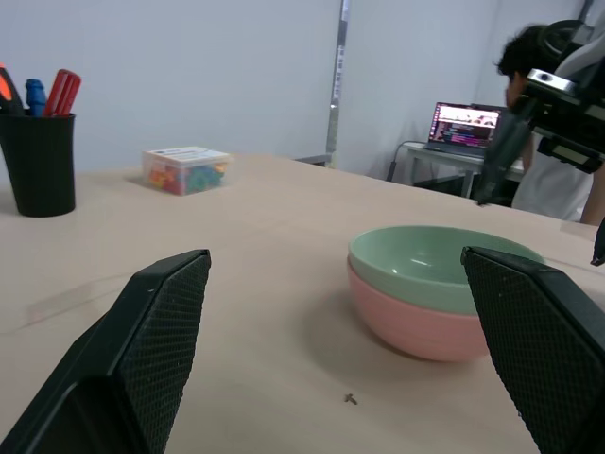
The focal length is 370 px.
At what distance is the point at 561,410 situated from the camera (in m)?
0.063

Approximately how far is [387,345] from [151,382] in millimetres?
236

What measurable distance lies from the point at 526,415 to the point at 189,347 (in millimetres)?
72

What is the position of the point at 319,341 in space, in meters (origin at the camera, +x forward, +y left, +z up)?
(0.275, -0.011, -0.083)

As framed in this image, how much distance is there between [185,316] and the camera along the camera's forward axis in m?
0.082

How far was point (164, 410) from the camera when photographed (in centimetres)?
7.0

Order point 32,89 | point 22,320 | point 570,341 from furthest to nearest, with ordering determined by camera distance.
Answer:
point 32,89 > point 22,320 > point 570,341

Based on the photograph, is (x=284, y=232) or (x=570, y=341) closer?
(x=570, y=341)

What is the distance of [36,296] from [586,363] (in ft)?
1.185

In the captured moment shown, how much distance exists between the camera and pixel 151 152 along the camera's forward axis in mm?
596

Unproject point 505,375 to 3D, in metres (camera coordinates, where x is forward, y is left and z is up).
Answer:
(0.081, -0.044, -0.032)

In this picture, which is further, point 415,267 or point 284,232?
point 284,232

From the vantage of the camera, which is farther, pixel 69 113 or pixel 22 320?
pixel 69 113

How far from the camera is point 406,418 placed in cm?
21.5

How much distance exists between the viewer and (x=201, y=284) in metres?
0.096

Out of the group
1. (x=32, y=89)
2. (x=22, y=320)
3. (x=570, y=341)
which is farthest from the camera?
(x=32, y=89)

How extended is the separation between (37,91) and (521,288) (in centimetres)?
55.7

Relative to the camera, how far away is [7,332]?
0.260 meters

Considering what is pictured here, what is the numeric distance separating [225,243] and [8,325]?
0.710ft

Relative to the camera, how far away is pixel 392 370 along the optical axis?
0.826 feet

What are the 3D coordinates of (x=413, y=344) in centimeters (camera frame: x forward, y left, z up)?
(24.3, -7.2, -7.6)

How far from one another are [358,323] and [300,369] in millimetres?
70

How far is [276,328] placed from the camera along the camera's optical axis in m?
0.288
